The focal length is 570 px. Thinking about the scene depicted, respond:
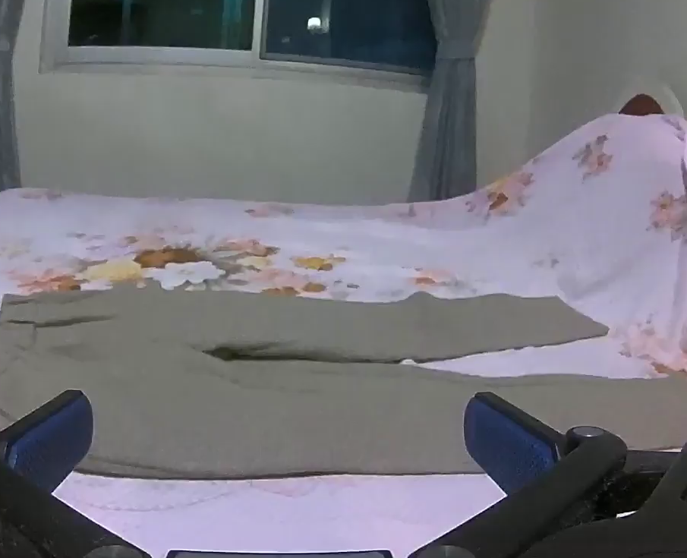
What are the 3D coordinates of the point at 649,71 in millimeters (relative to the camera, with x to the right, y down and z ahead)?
(1080, -700, 1688)

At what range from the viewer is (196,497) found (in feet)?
1.35

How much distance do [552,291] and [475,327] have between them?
0.908 ft

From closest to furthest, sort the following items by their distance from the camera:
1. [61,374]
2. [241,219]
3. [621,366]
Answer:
[61,374] < [621,366] < [241,219]

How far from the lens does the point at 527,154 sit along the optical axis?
256.6 centimetres

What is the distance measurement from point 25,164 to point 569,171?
2.02 meters

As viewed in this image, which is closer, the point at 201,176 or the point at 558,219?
the point at 558,219

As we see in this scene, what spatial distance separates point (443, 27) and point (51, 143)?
172.0cm

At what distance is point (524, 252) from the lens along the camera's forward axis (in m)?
1.14

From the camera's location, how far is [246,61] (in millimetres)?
2230

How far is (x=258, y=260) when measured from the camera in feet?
3.40

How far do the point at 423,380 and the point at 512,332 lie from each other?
24.9 cm

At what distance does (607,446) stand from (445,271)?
3.253 ft

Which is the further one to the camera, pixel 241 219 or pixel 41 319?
pixel 241 219

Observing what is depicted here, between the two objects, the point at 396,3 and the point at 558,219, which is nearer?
the point at 558,219

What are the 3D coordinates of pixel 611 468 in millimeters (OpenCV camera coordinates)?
(46, 32, 85)

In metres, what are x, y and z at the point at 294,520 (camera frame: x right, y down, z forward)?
(-0.034, 0.182, 0.405)

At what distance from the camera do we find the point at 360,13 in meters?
2.31

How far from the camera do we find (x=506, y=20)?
2.40 meters

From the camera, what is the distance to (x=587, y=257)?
100.4 centimetres

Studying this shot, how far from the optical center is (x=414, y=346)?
0.72 meters

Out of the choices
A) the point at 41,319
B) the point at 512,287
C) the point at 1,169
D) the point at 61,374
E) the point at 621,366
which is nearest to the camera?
the point at 61,374

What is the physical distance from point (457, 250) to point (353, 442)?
763 millimetres
